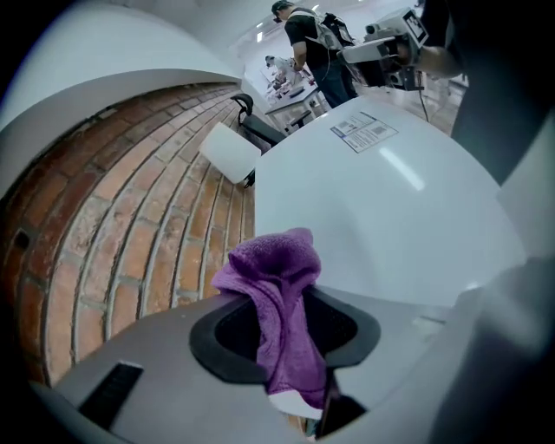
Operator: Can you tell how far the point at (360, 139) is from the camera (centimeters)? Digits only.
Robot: 14.7
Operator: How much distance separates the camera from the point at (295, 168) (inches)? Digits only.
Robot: 7.9
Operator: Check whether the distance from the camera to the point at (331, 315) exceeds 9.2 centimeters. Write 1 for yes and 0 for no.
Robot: 0
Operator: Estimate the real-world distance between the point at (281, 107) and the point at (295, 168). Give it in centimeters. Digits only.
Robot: 174.5
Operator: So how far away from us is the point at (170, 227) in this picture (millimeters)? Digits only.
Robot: 252
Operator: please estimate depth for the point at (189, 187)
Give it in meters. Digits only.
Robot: 0.337
